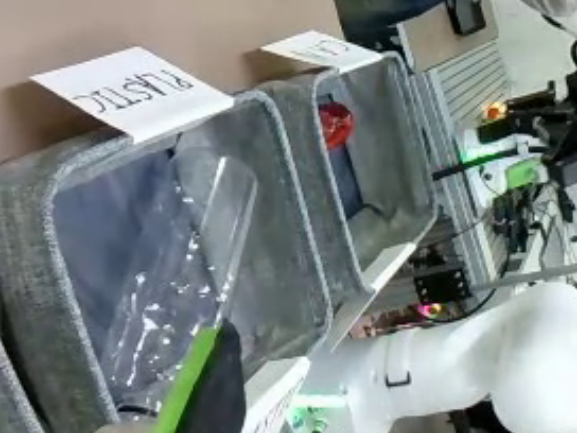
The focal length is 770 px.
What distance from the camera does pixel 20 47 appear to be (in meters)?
0.54

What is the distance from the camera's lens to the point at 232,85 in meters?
0.78

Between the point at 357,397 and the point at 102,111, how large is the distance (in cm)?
60.0

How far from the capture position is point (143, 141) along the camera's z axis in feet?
1.60

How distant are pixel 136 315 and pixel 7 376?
0.23 meters

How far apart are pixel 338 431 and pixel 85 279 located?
21.02 inches

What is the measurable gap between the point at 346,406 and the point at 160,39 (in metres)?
0.53

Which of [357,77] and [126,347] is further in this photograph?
[357,77]

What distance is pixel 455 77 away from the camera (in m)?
2.08

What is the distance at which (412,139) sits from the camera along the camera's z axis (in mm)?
959

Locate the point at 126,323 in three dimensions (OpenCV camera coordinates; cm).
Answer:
(-12.5, 8.2, 58.0)

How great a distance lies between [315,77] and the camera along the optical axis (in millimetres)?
721

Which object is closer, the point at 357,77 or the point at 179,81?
the point at 179,81

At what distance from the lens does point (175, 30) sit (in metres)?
0.71

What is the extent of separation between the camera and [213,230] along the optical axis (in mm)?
684

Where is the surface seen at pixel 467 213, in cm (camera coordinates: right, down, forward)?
(47.6, -0.6, 201.5)

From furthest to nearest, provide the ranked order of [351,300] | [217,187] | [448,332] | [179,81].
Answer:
[448,332], [351,300], [217,187], [179,81]

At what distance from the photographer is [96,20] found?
616 millimetres

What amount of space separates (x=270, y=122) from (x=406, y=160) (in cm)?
36.8

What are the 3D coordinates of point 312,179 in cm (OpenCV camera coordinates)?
(2.2, -3.4, 71.7)

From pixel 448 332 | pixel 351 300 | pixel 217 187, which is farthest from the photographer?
pixel 448 332

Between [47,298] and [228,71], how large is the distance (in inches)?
16.25
